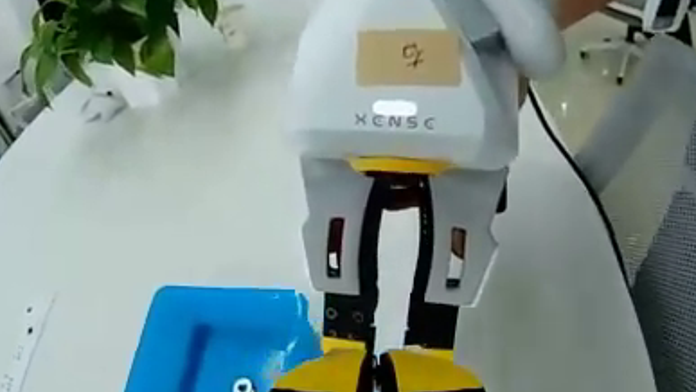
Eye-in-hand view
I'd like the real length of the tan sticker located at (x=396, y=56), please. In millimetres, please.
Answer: 27 millimeters or so.
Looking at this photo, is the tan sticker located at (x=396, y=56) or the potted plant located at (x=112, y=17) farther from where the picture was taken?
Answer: The more distant is the potted plant.
